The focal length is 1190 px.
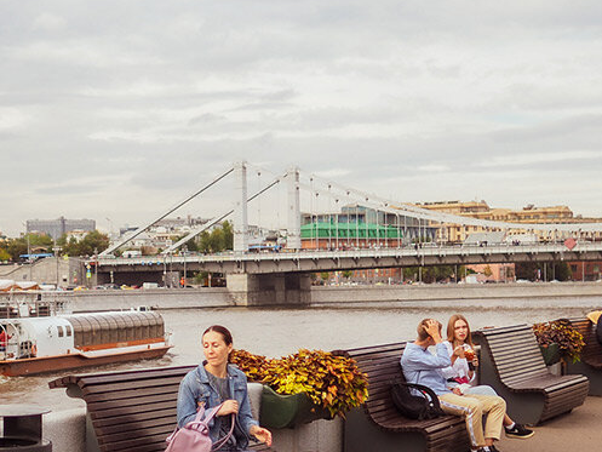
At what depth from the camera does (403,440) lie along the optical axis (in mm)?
7653

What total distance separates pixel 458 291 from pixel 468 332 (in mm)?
71881

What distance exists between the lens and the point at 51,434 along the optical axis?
5385 millimetres

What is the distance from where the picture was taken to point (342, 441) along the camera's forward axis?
792 cm

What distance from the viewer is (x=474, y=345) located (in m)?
10.0

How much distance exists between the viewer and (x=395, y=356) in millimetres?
8504

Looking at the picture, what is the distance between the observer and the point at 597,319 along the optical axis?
1282 cm

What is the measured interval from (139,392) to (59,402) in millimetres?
26116

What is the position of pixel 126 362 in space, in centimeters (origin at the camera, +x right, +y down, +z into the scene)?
(-700, 551, 4726)

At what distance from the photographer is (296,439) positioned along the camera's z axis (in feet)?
24.3

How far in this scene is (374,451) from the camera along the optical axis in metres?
7.75

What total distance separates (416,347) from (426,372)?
19 cm

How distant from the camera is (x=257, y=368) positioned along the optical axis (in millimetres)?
7282

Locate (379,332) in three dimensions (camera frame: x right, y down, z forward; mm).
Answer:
(3409, 4685, 52427)

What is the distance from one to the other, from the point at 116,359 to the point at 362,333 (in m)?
11.6

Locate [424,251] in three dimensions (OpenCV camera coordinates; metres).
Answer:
(7.90, 1.71, 78.16)

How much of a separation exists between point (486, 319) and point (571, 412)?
174ft
